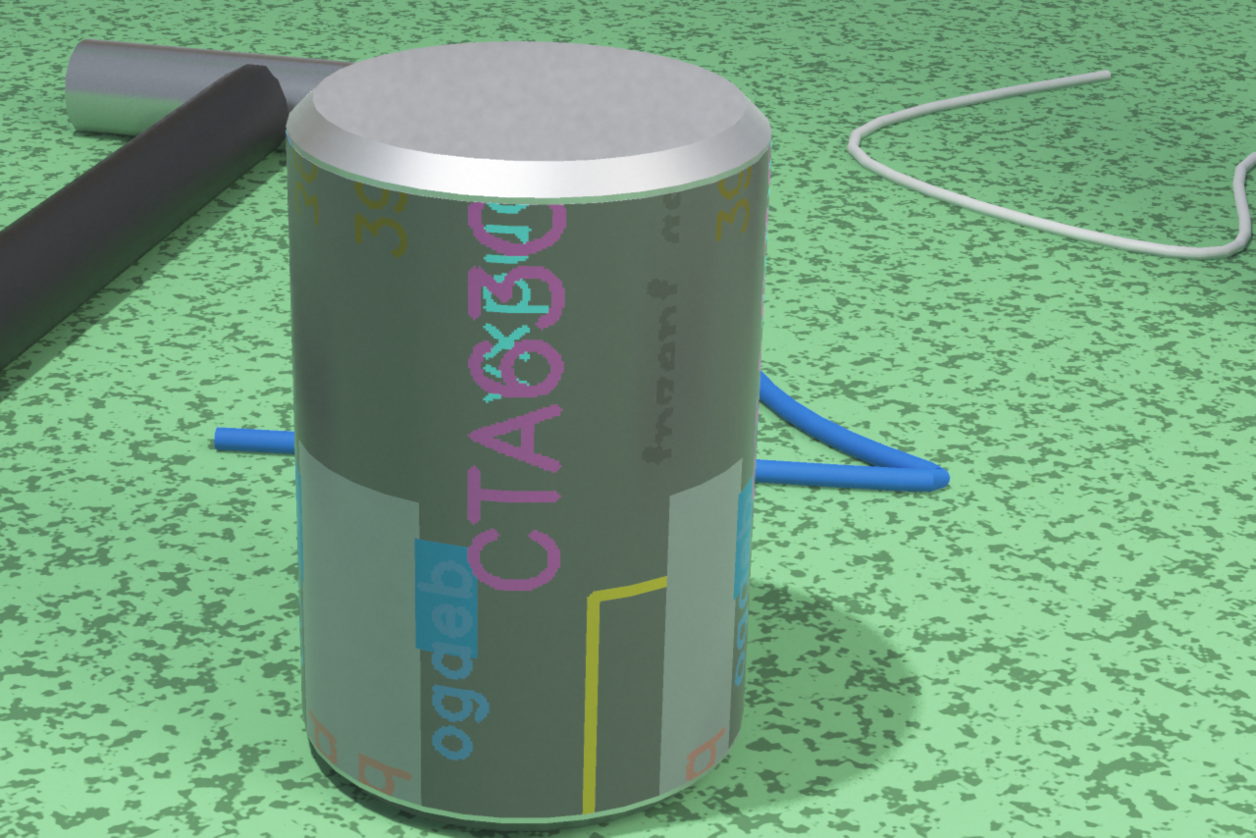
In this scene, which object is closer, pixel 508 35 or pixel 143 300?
pixel 143 300

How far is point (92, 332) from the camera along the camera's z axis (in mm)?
592

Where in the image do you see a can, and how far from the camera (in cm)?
(525,425), 36.8 cm

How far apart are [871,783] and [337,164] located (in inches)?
5.36

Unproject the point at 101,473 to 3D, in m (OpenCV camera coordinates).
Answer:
(-0.108, 0.011, 0.520)

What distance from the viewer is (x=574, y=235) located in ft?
1.172

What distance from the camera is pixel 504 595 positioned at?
0.379m

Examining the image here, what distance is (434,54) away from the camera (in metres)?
0.408

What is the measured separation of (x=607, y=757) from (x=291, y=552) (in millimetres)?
117

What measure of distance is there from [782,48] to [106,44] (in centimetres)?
23.4

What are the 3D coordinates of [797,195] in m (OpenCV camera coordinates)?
(0.047, -0.062, 0.701)

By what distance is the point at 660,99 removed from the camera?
387mm

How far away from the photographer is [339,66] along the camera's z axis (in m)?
0.713

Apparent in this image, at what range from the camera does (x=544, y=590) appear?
0.379 meters

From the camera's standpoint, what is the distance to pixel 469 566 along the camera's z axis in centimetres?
37.8

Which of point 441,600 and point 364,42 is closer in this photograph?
point 441,600

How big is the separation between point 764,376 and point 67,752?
0.202m

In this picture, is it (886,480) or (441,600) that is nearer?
(441,600)
